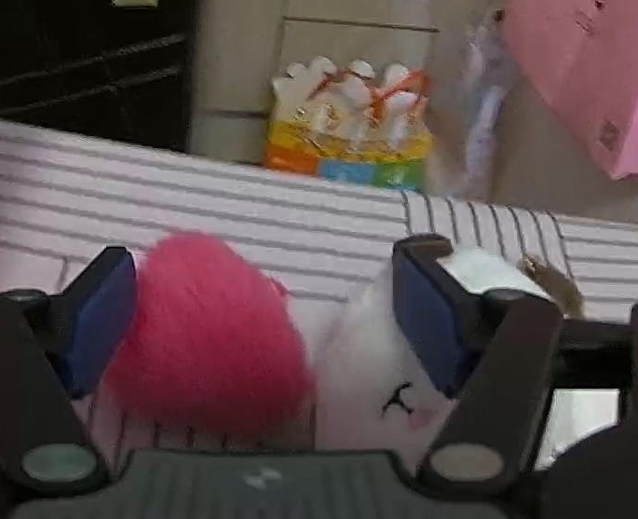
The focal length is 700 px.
What's the camera depth reading for pixel (507, 123) in cm? Round it.
=> Approx. 101 centimetres.
What's the camera depth reading for pixel (152, 115) in cm? Round it.
=> Approx. 82 centimetres.
What's the camera depth reading for pixel (237, 397) in cm? Round it.
=> Approx. 19 centimetres.
